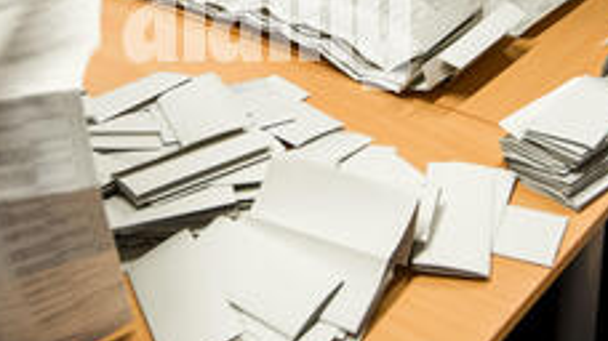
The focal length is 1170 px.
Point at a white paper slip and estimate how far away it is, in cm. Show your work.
Position in the image: (193, 166)
Edge pixels: (124, 190), (268, 142)
Apparent size = sqrt((268 - 124)^2 + (190 - 142)^2) = 152 px
Physical size: about 20.4 cm
Distance = focal length * physical size / apparent size = 1170 * 20.4 / 152 = 157.0 cm
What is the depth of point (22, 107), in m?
1.24
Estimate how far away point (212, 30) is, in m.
2.06
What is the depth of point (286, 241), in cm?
148.0
